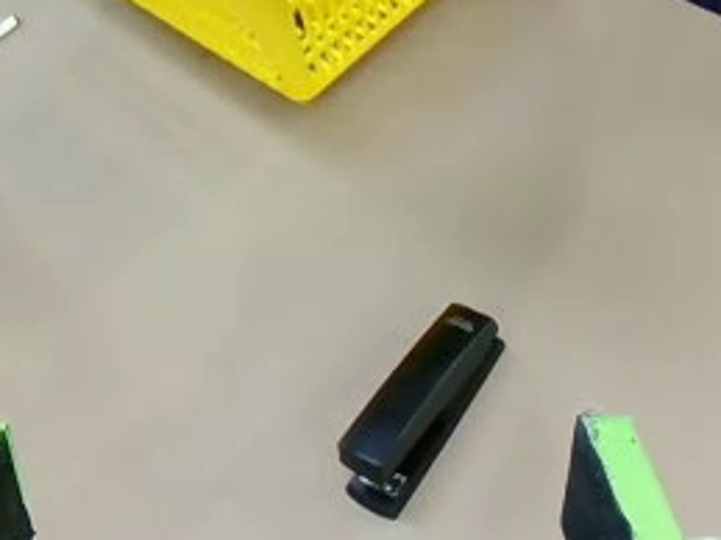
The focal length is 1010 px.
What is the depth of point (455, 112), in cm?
68.3
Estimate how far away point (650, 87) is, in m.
0.644
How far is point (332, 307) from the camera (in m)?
0.608
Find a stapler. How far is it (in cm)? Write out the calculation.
Location: (418, 410)
Edges: (356, 500), (475, 312)
Span in the image = √((475 - 356)² + (500 - 312)²) = 222 px
Physical span ≈ 12.0 cm
Depth = focal length × physical span / span in the image = 1010 × 12.0 / 222 = 54.6 cm
